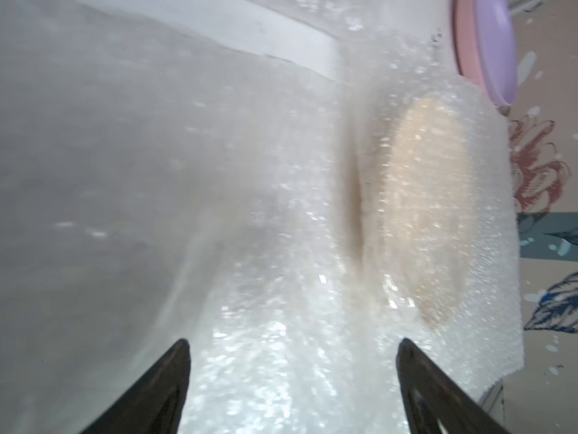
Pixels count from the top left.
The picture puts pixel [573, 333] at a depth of 436 mm.
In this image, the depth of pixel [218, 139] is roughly 124 mm.
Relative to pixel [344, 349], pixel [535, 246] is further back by 292 mm.
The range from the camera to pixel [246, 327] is 135 mm.
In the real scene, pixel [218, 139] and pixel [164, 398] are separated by 102 mm, point to point.
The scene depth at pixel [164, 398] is 78 mm.
